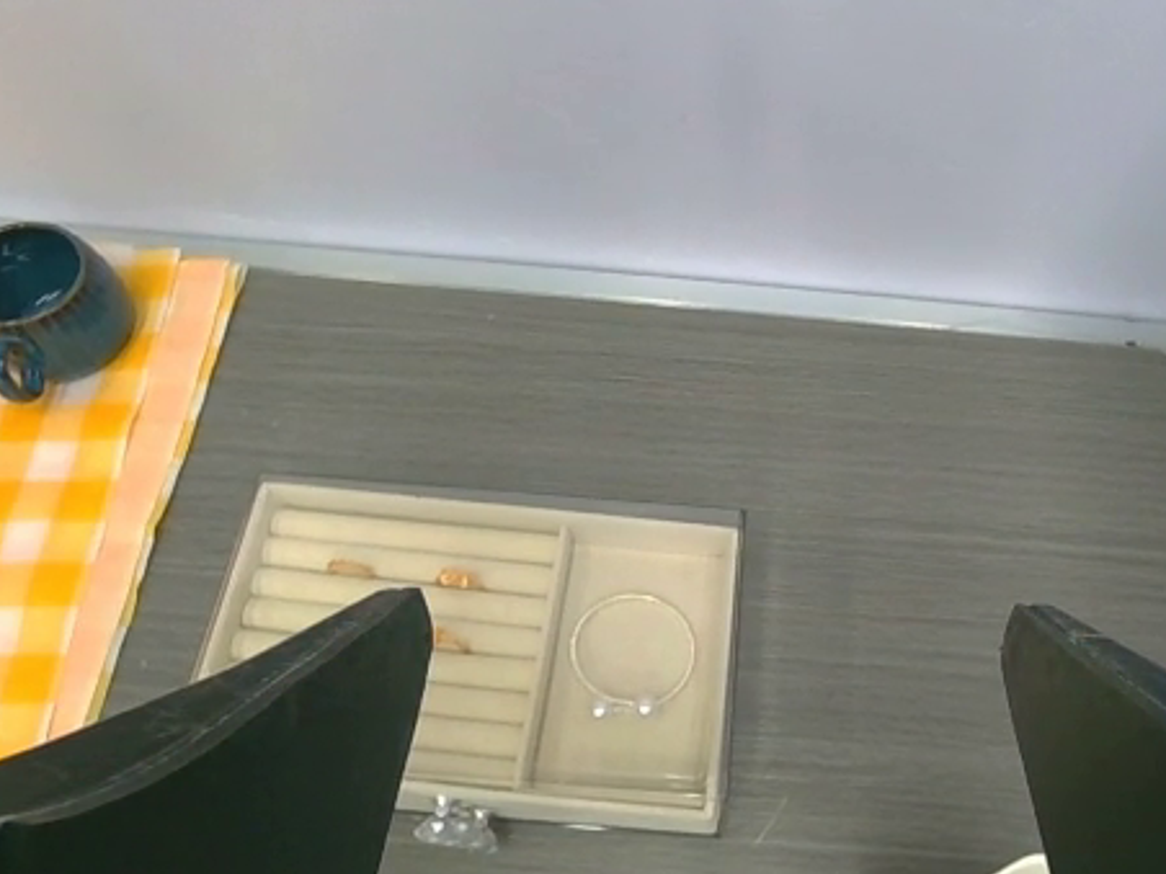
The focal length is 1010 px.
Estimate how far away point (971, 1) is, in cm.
48.0
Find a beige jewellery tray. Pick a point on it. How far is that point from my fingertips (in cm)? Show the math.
Where the fingertips would meet: pixel (710, 624), depth ≈ 14.9 cm
Beige jewellery tray: pixel (532, 733), depth ≈ 43.9 cm
Forward = object depth − fingertip depth = 43.9 − 14.9 = 29.0 cm
Right of the fingertips ≈ -8.3 cm
Down from the fingertips ≈ 8.3 cm
Straight-line distance = √(forward² + right² + down²) = √(29.0² + (-8.3)² + 8.3²) = 31.3 cm
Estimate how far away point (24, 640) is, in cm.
53.4
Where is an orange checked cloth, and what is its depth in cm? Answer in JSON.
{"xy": [6, 671], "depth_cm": 52.6}
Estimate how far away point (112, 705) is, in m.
0.525
